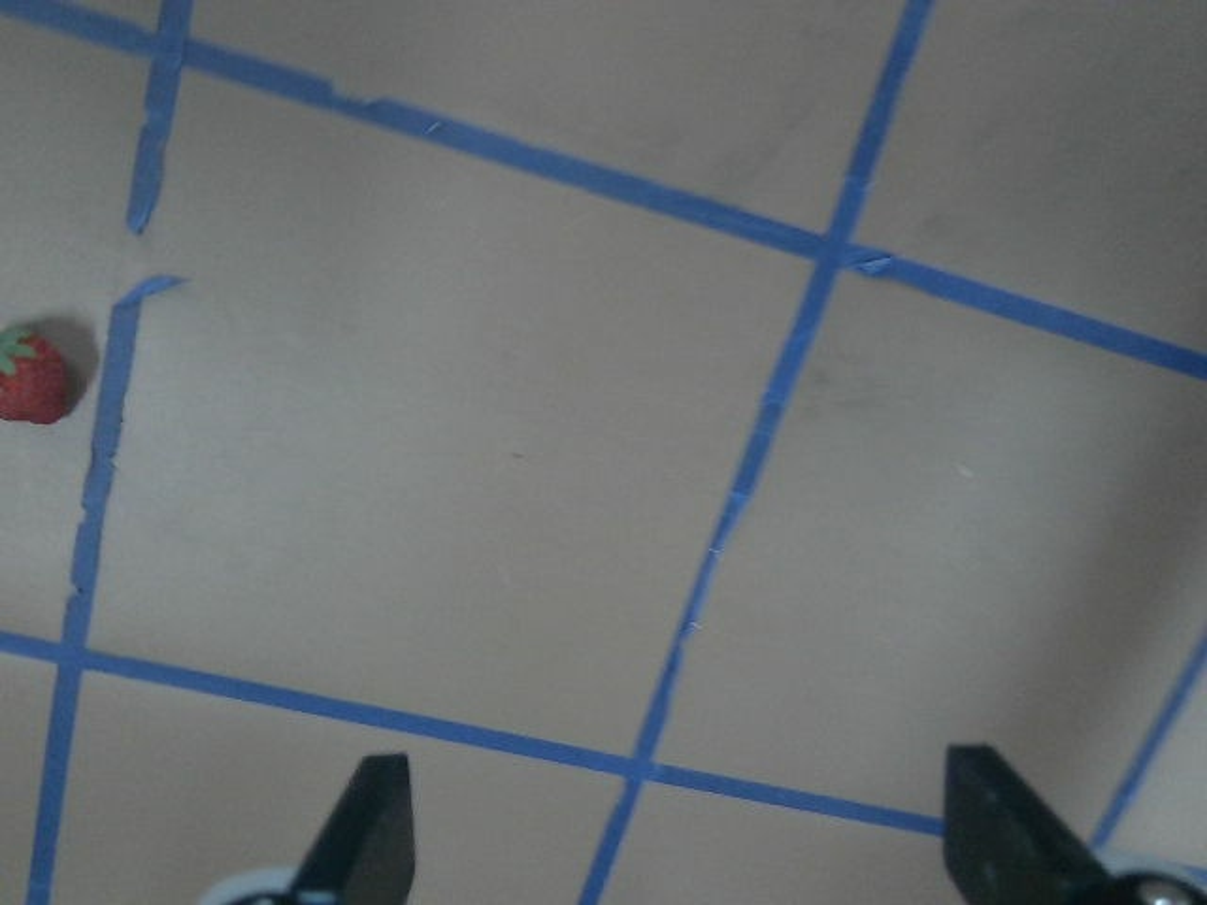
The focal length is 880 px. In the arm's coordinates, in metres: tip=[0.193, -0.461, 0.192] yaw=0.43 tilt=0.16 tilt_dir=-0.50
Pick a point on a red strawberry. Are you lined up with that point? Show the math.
Red strawberry: at (31, 362)
Where the gripper would land: (594, 489)
Gap right in the picture ≈ -0.194 m
Gap up in the picture ≈ 0.062 m
Picture right, in the arm's axes = (cos(yaw), sin(yaw)) = (cos(0.43), sin(0.43)) = (0.909, 0.417)
Picture up, in the arm's axes = (-sin(yaw), cos(yaw)) = (-0.417, 0.909)
Move = gap right × picture right + gap up × picture up = -0.194 × (0.909, 0.417) + 0.062 × (-0.417, 0.909) = (-0.202, -0.025) m
Goal = tip + move = (0.193, -0.461) + (-0.202, -0.025) = (-0.009, -0.486) m
Length of the move = √((-0.202)² + (-0.025)²) = 0.204 m
Lined up (within 0.02 m)? 0.204 ≥ 0.02, so no
